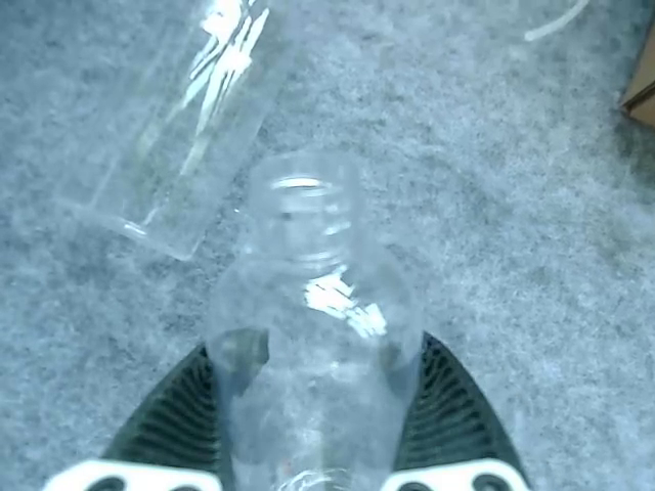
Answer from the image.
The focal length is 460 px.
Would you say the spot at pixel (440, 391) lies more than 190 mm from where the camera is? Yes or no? No.
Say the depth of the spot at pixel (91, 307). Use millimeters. 151 mm.
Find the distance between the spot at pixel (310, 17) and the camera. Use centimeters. 17.3 cm.
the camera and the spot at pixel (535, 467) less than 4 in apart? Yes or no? No.
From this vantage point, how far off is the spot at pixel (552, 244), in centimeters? 16.4 cm.
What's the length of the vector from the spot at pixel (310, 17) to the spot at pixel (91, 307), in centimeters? 12.8 cm.
